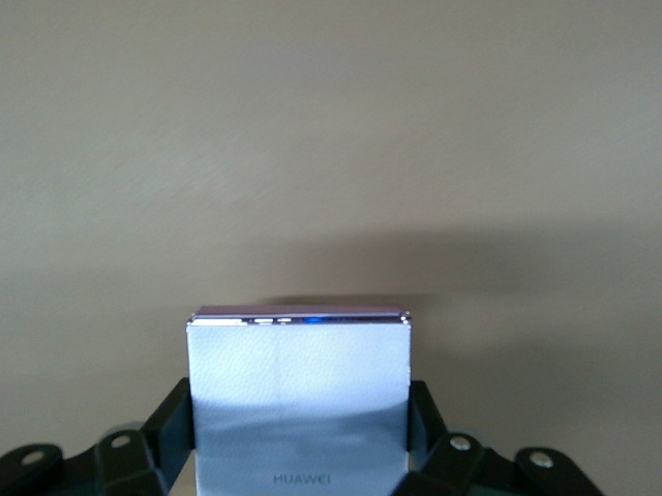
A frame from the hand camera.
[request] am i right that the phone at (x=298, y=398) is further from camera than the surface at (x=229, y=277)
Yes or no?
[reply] no
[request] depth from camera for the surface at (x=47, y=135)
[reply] 18.0 cm
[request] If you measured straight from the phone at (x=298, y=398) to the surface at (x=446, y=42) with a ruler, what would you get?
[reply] 15.3 cm
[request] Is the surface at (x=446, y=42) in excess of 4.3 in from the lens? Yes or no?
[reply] yes
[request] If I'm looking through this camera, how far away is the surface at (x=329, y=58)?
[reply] 17.1 cm
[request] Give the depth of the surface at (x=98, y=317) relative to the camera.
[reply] 18.7 cm
